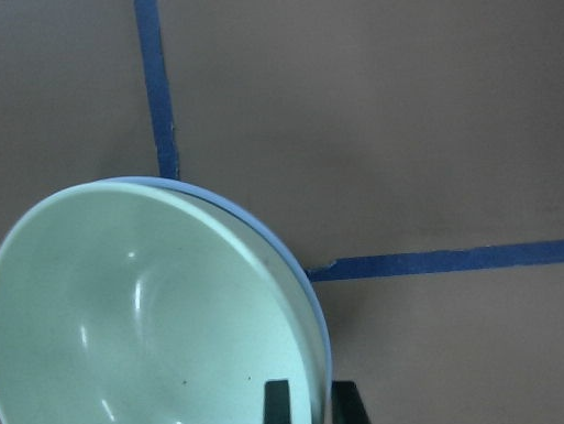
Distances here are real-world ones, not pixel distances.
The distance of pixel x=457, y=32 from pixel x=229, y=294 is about 5.6 inches.
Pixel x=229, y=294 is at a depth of 8.6 inches.
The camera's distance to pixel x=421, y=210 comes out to 8.7 inches.
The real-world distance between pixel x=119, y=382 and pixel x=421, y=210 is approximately 6.0 inches.
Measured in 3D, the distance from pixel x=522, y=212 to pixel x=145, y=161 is 6.5 inches.
